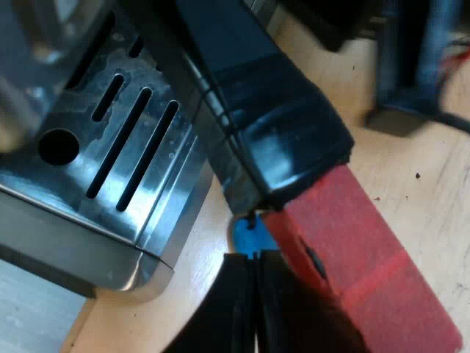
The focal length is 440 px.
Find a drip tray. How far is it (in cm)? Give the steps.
Pixel: (114, 167)
Edges: (45, 122), (188, 231)
Size in pixels = √((188 - 45)² + (231 - 122)²) = 180 px
True size ≈ 9.4 cm
Depth = focal length · true size / size in pixels = 440 · 9.4 / 180 = 23.0 cm
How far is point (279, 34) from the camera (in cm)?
33.2
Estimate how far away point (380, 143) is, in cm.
32.8
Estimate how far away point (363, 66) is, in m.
0.342
